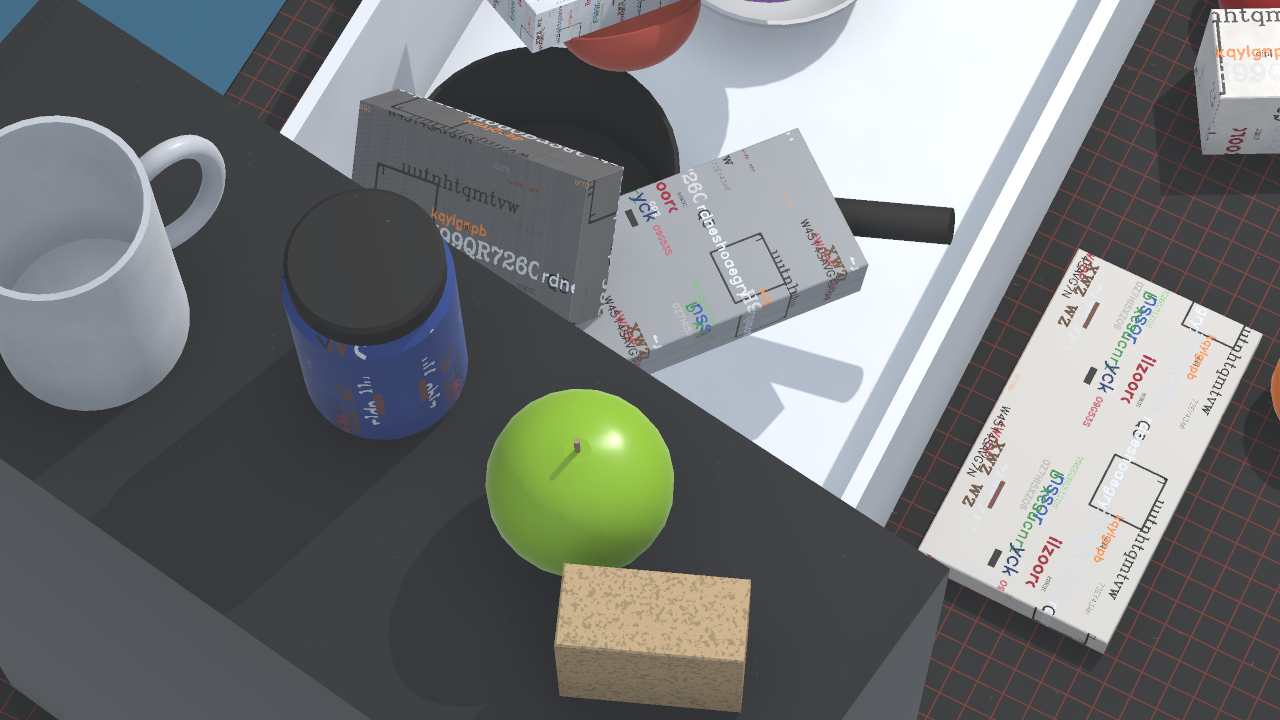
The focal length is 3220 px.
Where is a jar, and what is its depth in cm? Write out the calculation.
Position in the image: (375, 313)
Endpoints: (290, 327), (459, 301)
Size in pixels = sqrt((459 - 290)**2 + (327 - 301)**2) = 171 px
Real size ~ 7.0 cm
Depth = focal length * real size / size in pixels = 3220 * 7.0 / 171 = 131.8 cm
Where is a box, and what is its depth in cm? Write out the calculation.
Position in the image: (724, 254)
Endpoints: (605, 296), (837, 204)
Size in pixels = sqrt((837 - 605)**2 + (296 - 204)**2) = 250 px
Real size ~ 15.0 cm
Depth = focal length * real size / size in pixels = 3220 * 15.0 / 250 = 193.2 cm
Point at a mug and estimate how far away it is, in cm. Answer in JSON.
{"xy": [73, 240], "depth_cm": 142.6}
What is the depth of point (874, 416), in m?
1.980
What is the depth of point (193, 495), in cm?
138.2
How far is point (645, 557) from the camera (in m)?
1.368
